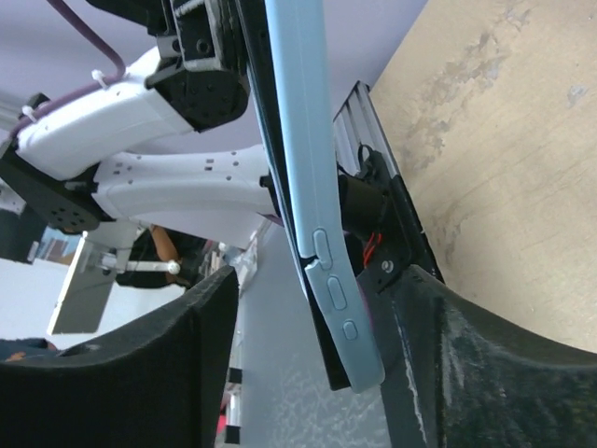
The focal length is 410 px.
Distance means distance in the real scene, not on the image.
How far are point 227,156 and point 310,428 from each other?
34.2cm

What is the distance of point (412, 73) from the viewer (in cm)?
53.6

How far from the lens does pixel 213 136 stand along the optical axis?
0.73m

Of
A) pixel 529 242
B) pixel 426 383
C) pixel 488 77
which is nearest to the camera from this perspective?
pixel 426 383

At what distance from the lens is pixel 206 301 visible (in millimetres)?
107

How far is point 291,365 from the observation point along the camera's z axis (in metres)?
0.59

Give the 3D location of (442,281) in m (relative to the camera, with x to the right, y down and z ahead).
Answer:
(0.135, 0.054, 0.369)

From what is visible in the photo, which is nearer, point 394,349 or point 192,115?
point 192,115

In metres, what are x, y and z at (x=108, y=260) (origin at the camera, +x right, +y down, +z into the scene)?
(-0.561, 0.110, 1.232)

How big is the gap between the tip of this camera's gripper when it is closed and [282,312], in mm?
561

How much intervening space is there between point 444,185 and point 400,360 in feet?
0.59

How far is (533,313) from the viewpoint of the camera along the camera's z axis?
27.5 cm

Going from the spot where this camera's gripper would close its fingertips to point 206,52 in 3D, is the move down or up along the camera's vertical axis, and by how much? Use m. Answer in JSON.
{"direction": "up", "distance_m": 0.093}

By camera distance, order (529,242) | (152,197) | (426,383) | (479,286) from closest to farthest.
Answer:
1. (426,383)
2. (529,242)
3. (479,286)
4. (152,197)

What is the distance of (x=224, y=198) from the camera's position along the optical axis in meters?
0.44

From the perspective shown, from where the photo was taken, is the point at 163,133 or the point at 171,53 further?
the point at 163,133

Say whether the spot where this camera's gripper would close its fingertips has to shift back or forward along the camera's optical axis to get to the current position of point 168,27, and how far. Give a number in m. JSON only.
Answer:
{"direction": "forward", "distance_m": 0.129}

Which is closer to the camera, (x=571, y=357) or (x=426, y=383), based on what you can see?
(x=571, y=357)

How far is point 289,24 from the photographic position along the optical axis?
0.259ft

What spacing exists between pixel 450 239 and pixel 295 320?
32.6 cm

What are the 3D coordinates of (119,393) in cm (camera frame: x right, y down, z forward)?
(-2.7, 2.6, 6.3)

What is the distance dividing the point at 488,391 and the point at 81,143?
0.40 metres

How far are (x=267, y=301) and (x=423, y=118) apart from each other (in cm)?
45.4

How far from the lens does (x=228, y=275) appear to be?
13.2 cm

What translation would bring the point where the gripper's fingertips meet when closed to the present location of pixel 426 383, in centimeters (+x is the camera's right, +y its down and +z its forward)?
(2.8, 2.7, -3.9)

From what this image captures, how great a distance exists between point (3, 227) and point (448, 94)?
1122 millimetres

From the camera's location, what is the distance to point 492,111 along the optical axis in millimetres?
374
